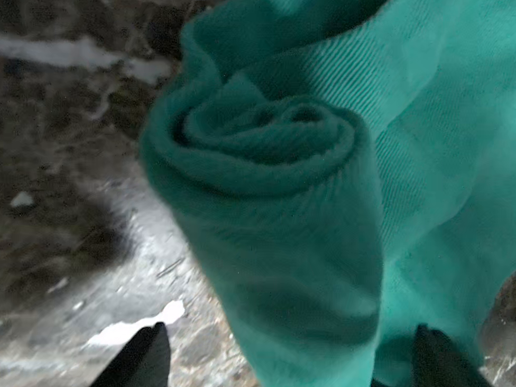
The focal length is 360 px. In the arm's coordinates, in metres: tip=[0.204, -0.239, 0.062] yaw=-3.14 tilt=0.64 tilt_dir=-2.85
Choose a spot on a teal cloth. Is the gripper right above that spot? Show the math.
Teal cloth: pixel (401, 97)
Going straight down, the gripper lands at: (225, 257)
Offset right in the image ≈ 0.055 m
Offset up in the image ≈ 0.056 m
Image right, in the arm's axes = (cos(yaw), sin(yaw)) = (cos(-3.14), sin(-3.14)) = (-1.000, -0.002)
Image up, in the arm's axes = (-sin(yaw), cos(yaw)) = (0.002, -1.000)
Move = offset right · image right + offset up · image up = 0.055 · (-1.000, -0.002) + 0.056 · (0.002, -1.000) = (-0.055, -0.056) m
New position = tip + move = (0.204, -0.239) + (-0.055, -0.056) = (0.149, -0.295) m
Distance to move = √((-0.055)² + (-0.056)²) = 0.078 m
Lined up (within 0.02 m)? 0.078 ≥ 0.02, so no
